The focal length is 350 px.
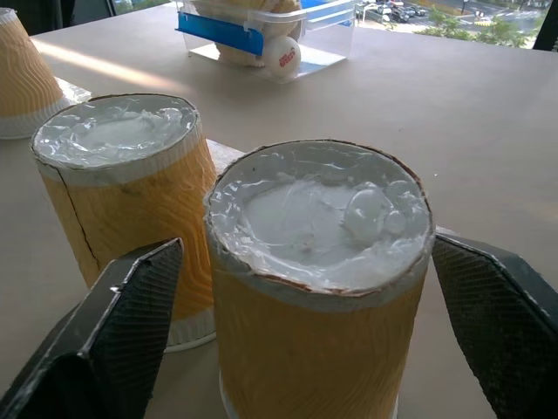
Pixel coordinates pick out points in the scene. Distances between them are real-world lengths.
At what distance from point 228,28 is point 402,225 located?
35.6cm

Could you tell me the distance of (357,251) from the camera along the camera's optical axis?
0.068 meters

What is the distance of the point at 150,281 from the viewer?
0.080m

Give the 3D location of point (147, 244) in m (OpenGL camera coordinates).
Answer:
(-0.039, -0.010, -0.108)

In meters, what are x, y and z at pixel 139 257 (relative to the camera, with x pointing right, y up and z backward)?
(-0.031, -0.011, -0.081)

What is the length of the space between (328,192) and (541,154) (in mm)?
225

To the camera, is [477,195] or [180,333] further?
[477,195]

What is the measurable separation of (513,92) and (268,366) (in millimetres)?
347

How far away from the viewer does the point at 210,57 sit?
425 millimetres

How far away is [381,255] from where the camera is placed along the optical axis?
67 mm

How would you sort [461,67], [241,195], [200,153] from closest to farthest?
1. [241,195]
2. [200,153]
3. [461,67]

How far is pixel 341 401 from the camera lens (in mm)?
80

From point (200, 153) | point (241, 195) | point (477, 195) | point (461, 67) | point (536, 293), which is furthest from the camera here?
point (461, 67)

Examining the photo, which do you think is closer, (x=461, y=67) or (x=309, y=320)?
(x=309, y=320)

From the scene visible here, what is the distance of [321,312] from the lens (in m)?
0.068

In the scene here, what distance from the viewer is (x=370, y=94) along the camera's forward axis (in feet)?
1.058

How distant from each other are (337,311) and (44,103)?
0.304 m

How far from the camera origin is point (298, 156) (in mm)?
93

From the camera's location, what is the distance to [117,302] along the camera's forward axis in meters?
0.064

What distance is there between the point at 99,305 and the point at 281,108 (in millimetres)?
270

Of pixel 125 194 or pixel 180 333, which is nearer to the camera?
pixel 125 194

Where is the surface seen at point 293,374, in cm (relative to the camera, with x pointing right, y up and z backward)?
(0.4, -3.6, -7.7)

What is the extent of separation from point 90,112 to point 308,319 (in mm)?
104
